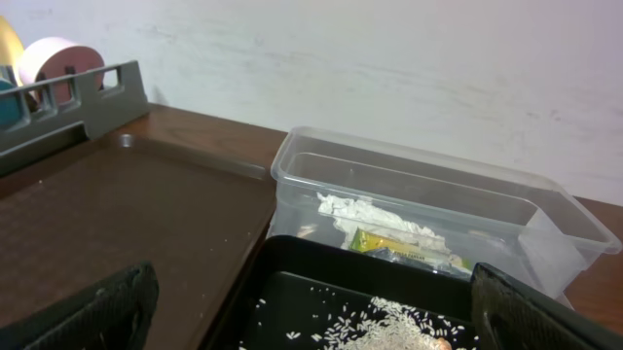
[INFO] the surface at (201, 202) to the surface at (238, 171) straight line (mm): 89
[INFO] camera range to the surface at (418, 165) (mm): 408
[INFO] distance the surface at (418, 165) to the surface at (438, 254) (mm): 139
